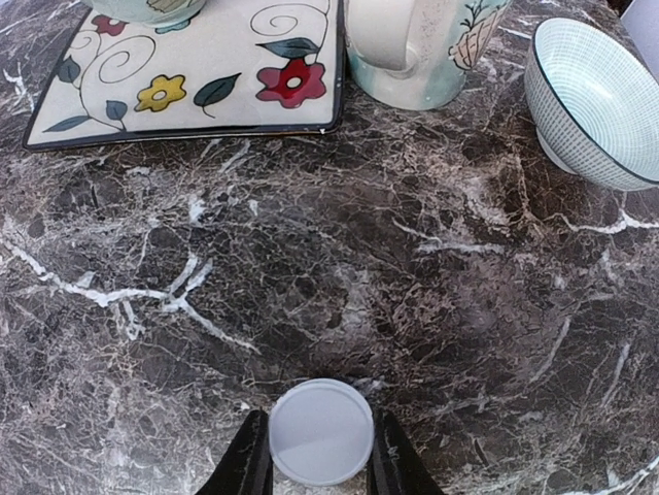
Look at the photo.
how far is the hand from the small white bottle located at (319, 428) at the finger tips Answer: 0.010 m
